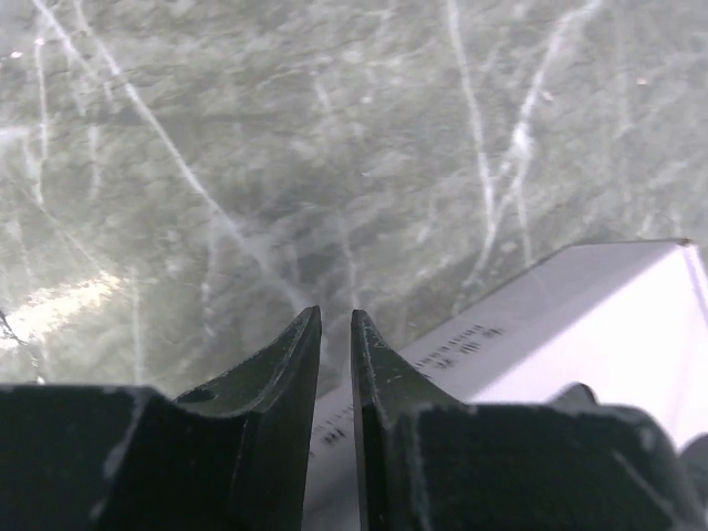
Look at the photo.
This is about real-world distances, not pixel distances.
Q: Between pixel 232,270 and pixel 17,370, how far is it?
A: 3.0 inches
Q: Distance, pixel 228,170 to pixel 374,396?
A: 4.7 inches
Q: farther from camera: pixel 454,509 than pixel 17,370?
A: no
